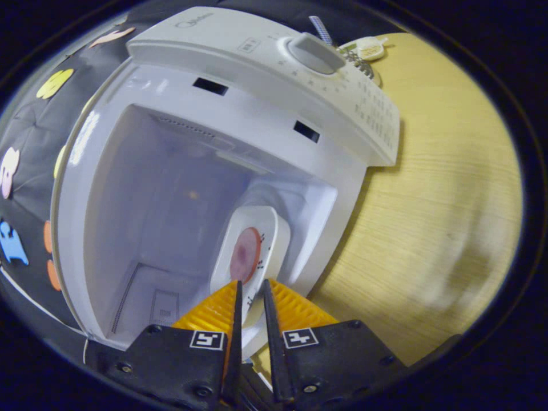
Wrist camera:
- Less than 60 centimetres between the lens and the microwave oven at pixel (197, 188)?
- Yes
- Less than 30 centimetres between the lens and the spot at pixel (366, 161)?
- Yes
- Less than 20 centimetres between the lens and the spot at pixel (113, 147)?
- Yes
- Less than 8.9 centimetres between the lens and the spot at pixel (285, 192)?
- No
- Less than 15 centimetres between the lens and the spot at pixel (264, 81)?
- Yes
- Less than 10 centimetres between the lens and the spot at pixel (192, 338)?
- Yes
